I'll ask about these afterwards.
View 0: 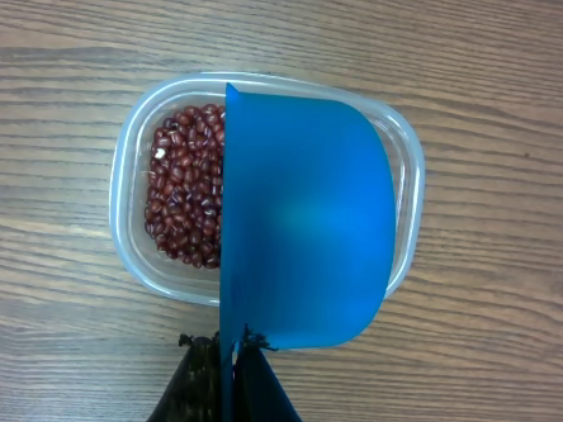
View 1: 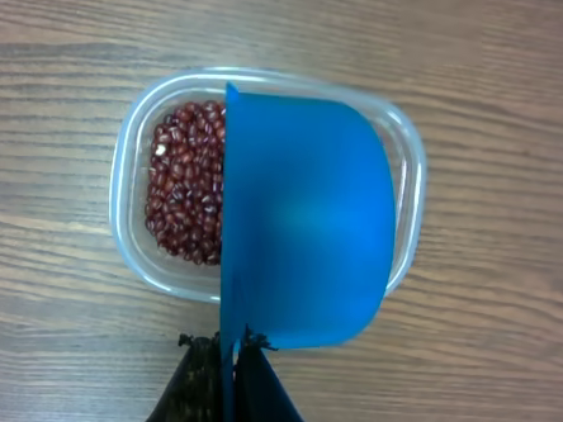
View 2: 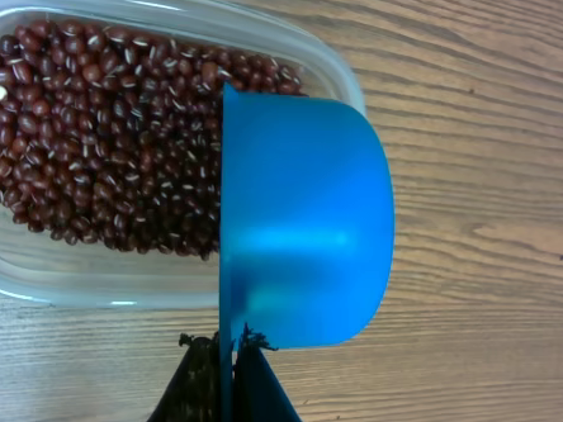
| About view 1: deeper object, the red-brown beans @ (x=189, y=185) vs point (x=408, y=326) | Point (x=408, y=326). |
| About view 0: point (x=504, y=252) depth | 0.323 m. |
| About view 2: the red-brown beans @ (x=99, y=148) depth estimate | 0.153 m. |
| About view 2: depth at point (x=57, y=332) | 0.235 m. |
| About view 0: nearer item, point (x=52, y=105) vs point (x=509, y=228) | Point (x=52, y=105). |
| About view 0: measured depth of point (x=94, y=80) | 0.253 m. |
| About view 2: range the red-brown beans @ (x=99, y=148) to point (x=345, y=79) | 0.098 m. |
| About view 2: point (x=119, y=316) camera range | 0.247 m. |
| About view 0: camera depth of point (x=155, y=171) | 0.226 m. |
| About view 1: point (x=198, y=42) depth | 0.264 m. |
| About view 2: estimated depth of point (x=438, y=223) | 0.313 m. |
